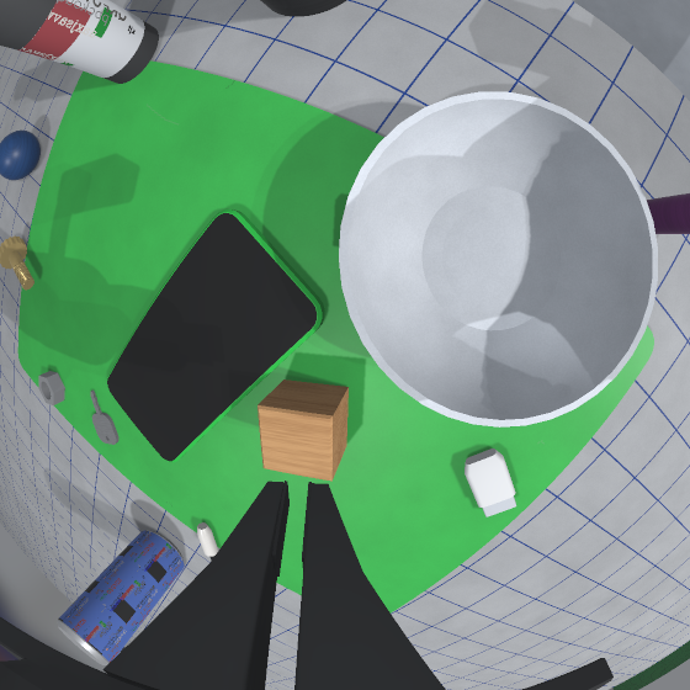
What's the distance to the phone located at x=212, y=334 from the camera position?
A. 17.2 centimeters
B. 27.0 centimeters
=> A. 17.2 centimeters
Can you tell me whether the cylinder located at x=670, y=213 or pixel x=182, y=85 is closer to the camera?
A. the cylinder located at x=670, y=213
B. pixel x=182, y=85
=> A. the cylinder located at x=670, y=213
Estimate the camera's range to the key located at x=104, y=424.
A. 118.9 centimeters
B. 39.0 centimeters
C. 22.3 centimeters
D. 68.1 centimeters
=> C. 22.3 centimeters
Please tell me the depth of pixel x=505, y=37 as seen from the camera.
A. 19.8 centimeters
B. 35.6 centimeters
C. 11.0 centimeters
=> C. 11.0 centimeters
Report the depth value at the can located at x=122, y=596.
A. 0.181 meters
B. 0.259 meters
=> A. 0.181 meters
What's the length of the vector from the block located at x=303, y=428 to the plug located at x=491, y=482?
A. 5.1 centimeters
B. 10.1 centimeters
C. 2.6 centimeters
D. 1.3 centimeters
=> B. 10.1 centimeters
